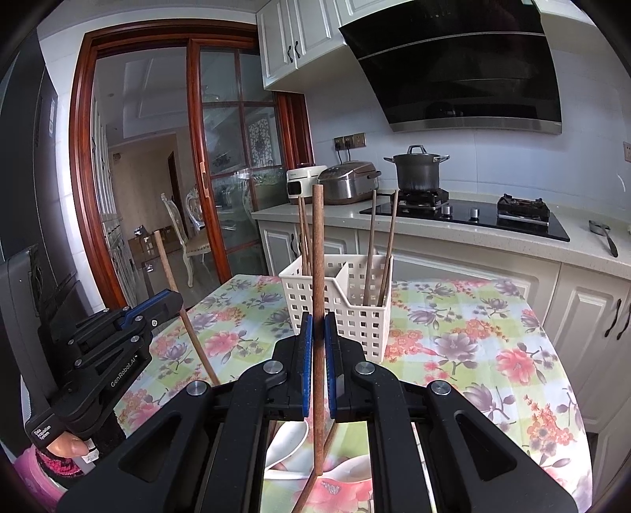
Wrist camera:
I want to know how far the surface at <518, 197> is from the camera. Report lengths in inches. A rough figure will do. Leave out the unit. 33
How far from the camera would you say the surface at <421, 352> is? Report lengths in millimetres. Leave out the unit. 346
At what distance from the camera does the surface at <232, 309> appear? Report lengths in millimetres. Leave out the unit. 556
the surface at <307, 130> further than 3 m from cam No
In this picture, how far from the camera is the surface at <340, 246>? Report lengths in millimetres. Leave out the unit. 1029
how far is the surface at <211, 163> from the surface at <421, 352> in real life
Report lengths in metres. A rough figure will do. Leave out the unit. 1.52
